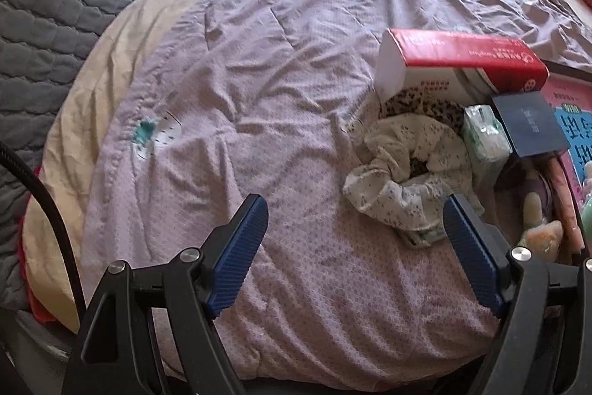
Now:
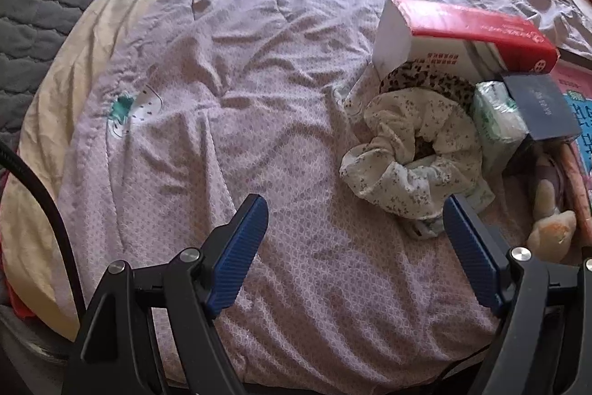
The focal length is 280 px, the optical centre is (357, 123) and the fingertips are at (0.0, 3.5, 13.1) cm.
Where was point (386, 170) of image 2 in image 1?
[383, 188]
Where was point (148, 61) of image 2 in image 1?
[167, 89]
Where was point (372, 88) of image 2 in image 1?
[373, 112]
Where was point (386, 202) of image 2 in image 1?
[383, 216]
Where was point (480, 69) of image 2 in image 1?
[471, 92]
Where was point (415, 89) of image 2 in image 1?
[409, 115]
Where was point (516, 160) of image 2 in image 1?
[505, 175]
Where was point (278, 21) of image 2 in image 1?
[286, 50]
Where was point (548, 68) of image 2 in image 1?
[539, 86]
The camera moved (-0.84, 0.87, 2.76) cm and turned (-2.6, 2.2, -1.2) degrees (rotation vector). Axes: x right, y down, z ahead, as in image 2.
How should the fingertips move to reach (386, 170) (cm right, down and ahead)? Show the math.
Same point in image 1: (383, 188)
Lens distortion: small
Corrected for the turn = (383, 188) rotated by (2.6, -2.2, 1.2) degrees = (371, 175)
Disparity in x = 371 - 386 = -15 px
Pixels from centre = 371 - 357 = 14 px
Depth = (focal length × move right - pixels from centre × move ahead) / disparity = (280 × (-0.84) - 14 × 2.76) / (-15) = (-235.2 - 38.64) / (-15) = -273.84 / (-15) = 18.3 cm
Right of the camera = (x - centre x) × depth / focal length = (386 - 357) × 18.3 / 280 = 1.9 cm
Down from the camera = (y - centre y) × depth / focal length = (170 - 123) × 18.3 / 280 = 3.1 cm
Offset = (right, down, depth) - fingertips = (1.9, 3.1, 18.3) - (0.0, 3.5, 13.1) = (1.9, -0.4, 5.2) cm
Between the fingers? no
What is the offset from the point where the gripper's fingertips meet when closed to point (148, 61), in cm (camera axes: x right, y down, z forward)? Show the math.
Same point in image 1: (167, 89)
Lens distortion: too large to triangulate
Depth by eye ≈ 22.4 cm
Right of the camera ≈ -21.6 cm
Down from the camera ≈ -6.3 cm
Offset = (right, down, depth) - fingertips = (-21.6, -6.3, 22.4) - (0.0, 3.5, 13.1) = (-21.6, -9.8, 9.3) cm
Between the fingers? no
